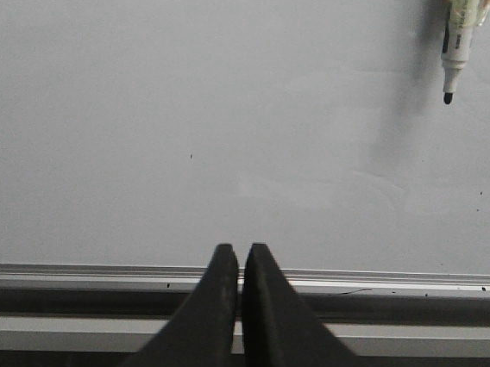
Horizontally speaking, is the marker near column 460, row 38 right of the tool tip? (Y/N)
Y
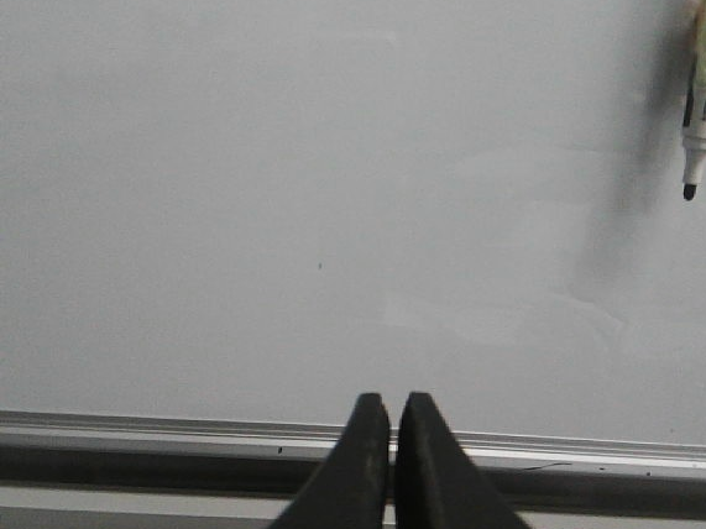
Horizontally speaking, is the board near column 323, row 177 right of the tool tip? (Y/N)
N
